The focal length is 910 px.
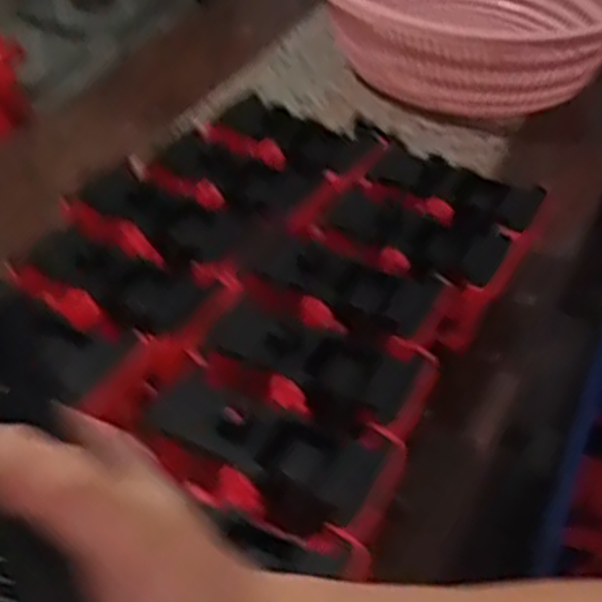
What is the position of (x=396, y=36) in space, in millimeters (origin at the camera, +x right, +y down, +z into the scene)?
(98, -270, 918)

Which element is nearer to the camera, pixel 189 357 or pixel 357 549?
pixel 357 549

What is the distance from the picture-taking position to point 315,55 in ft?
3.672

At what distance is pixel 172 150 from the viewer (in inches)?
29.87

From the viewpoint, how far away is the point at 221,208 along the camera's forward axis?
74.8cm

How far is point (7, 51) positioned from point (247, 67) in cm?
131.2

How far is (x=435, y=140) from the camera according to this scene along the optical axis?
1019 mm

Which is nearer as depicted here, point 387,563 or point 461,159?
point 387,563

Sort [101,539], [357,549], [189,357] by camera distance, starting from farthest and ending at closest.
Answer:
[189,357], [357,549], [101,539]

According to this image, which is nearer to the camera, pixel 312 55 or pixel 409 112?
pixel 409 112

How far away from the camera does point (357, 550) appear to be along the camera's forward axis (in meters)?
0.508

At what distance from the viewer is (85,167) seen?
35.96 inches

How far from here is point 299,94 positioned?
106.5 cm

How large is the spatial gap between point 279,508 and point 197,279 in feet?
0.687

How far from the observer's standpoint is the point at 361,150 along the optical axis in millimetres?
792

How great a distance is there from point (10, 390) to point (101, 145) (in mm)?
693

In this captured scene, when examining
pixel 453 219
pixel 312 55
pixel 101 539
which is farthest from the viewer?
pixel 312 55

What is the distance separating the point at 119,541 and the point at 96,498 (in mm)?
16

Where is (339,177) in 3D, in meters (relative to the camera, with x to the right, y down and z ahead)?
(0.034, -0.107, 0.781)

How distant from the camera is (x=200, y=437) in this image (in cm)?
55.1

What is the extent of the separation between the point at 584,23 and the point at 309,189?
1.832 ft

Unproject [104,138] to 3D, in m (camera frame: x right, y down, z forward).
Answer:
(-0.203, -0.168, 0.940)

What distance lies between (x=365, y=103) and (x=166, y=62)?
0.346 m
